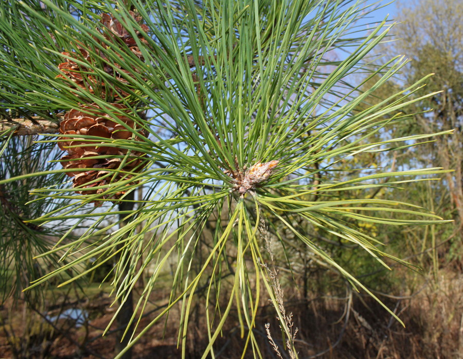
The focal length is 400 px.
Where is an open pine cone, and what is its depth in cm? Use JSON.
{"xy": [97, 149], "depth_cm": 35.3}
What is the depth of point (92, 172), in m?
0.36
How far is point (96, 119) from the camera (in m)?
0.35
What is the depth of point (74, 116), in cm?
35.7
